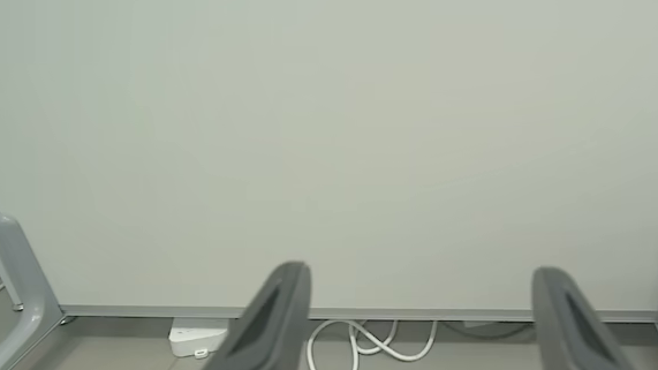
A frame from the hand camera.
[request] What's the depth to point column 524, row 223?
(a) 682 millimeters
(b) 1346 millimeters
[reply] a
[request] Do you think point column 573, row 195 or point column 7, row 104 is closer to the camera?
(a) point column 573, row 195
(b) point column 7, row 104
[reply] a
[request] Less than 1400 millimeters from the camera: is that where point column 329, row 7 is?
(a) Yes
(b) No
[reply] a
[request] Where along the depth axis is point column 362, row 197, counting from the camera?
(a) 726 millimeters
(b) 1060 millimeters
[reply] a
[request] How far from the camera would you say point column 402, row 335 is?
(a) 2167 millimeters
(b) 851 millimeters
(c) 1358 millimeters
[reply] b
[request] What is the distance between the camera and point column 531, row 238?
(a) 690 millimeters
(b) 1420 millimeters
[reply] a
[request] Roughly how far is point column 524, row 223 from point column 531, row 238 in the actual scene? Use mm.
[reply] 25 millimeters.
